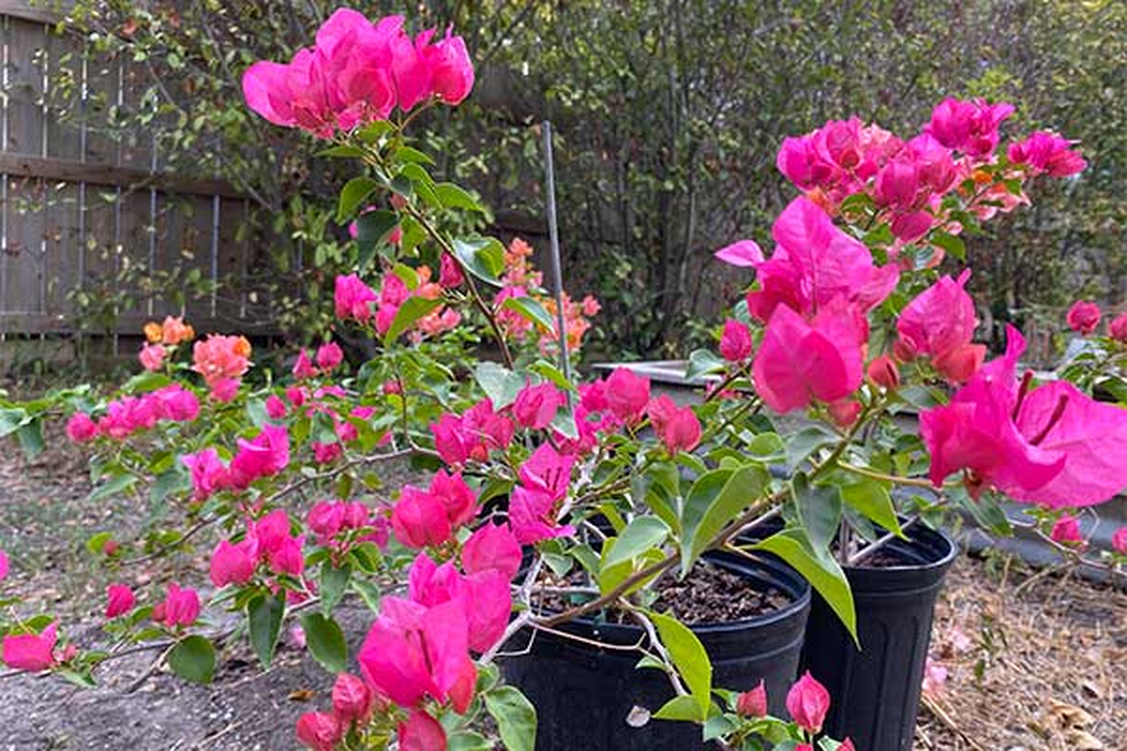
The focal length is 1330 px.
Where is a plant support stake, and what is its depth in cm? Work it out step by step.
Pixel: (555, 252)
Edges: (547, 121), (570, 402)
Apparent size = √((570 − 547)² + (402 − 121)²) = 282 px
Physical size ≈ 27.7 cm
Distance = focal length × physical size / apparent size = 1330 × 27.7 / 282 = 130.6 cm
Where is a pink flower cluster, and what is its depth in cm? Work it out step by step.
Pixel: (921, 166)
Edges: (782, 169), (1082, 158)
Apparent size = √((1082 − 782)² + (169 − 158)²) = 300 px
Physical size ≈ 25.6 cm
Distance = focal length × physical size / apparent size = 1330 × 25.6 / 300 = 113.5 cm
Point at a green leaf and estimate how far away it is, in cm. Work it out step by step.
Pixel: (716, 505)
Edges: (682, 575), (754, 464)
Apparent size = √((754 − 682)² + (575 − 464)²) = 132 px
Physical size ≈ 7.2 cm
Distance = focal length × physical size / apparent size = 1330 × 7.2 / 132 = 72.5 cm
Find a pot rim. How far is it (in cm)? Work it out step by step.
Pixel: (720, 626)
Edges: (556, 628), (810, 588)
Apparent size = √((810 − 556)² + (628 − 588)²) = 257 px
Physical size ≈ 22.9 cm
Distance = focal length × physical size / apparent size = 1330 × 22.9 / 257 = 118.5 cm
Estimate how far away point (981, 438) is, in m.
0.67
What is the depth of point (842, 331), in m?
0.67
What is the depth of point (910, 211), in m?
1.09
